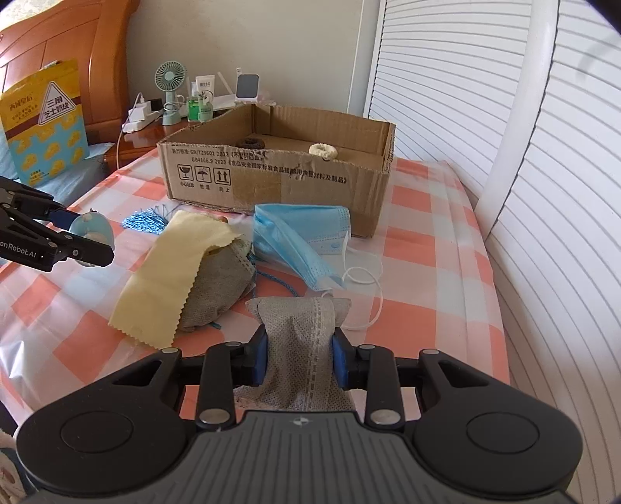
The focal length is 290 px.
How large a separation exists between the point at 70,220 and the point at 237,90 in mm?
676

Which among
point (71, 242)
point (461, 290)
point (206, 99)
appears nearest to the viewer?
point (71, 242)

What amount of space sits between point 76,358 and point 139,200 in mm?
230

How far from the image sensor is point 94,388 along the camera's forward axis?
60 millimetres

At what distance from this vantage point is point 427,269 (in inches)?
10.22

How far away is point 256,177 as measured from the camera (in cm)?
27.0

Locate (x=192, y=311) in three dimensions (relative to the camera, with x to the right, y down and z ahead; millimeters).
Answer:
(-77, 32, 191)

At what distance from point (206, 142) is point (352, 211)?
237 millimetres

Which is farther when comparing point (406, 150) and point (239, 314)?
point (406, 150)

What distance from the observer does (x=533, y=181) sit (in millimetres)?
262

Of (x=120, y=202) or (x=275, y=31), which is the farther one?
(x=275, y=31)

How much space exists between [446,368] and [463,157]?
502 millimetres

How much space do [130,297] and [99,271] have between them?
0.282 ft

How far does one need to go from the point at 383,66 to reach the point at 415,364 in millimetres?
968

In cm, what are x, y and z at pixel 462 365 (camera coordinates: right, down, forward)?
(5.4, 3.4, 8.4)

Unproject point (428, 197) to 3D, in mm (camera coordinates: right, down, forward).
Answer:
(176, -96, 371)

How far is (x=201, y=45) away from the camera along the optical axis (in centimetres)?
73.7

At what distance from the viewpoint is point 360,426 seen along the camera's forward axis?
0.059 m

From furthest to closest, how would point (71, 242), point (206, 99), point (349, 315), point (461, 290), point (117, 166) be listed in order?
point (206, 99) > point (117, 166) > point (461, 290) > point (349, 315) > point (71, 242)

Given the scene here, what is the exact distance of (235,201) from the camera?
297mm

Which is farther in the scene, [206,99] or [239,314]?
[206,99]

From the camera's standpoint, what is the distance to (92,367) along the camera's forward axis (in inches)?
6.30

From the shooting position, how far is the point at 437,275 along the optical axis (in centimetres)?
25.4
